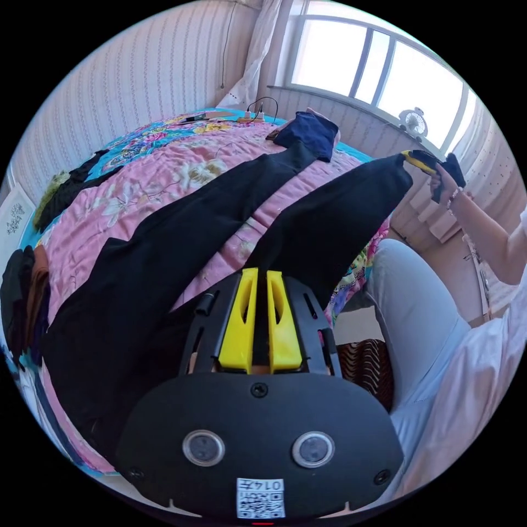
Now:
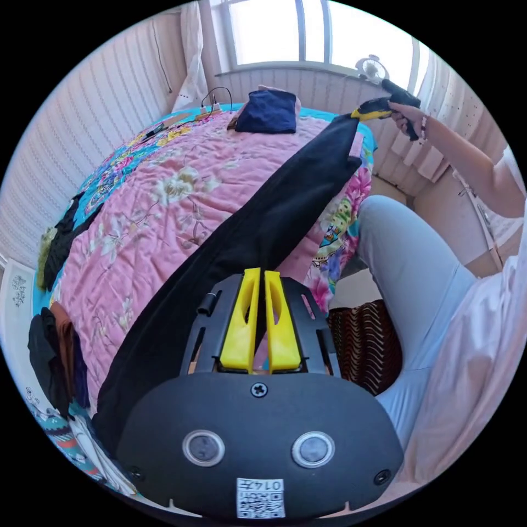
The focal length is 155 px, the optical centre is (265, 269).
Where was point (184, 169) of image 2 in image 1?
[214, 160]
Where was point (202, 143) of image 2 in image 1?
[239, 143]
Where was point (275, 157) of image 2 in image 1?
[307, 178]
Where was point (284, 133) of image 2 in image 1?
[318, 160]
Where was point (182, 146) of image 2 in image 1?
[218, 139]
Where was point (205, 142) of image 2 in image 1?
[242, 143]
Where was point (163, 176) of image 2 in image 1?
[191, 160]
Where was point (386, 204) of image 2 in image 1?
[402, 252]
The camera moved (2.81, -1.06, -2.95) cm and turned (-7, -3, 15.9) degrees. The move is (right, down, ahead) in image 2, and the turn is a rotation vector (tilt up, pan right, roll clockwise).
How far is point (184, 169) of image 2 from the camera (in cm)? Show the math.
Same point in image 1: (214, 160)
Lens distortion: too large to triangulate
Depth ≈ 40.0 cm
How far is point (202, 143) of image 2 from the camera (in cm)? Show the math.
Same point in image 1: (239, 143)
Lens distortion: too large to triangulate
Depth ≈ 46.0 cm
